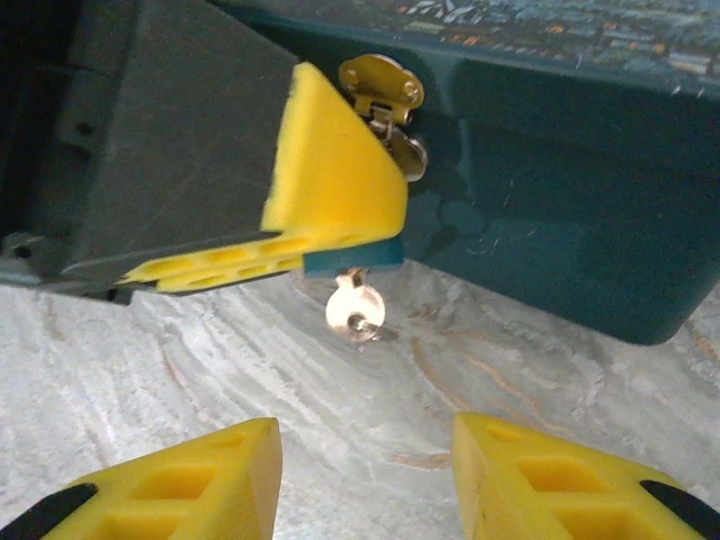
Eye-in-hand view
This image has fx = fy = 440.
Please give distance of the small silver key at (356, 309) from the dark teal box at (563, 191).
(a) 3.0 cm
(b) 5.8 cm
(b) 5.8 cm
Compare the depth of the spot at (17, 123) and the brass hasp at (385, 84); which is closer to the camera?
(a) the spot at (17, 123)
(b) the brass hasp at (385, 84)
(a) the spot at (17, 123)
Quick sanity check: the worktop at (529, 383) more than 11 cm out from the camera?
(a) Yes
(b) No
(a) Yes
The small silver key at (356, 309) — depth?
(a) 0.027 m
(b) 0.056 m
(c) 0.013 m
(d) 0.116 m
(d) 0.116 m
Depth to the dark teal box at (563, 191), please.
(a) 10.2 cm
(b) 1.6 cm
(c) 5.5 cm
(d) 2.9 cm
(a) 10.2 cm
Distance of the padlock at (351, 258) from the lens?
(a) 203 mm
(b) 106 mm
(b) 106 mm
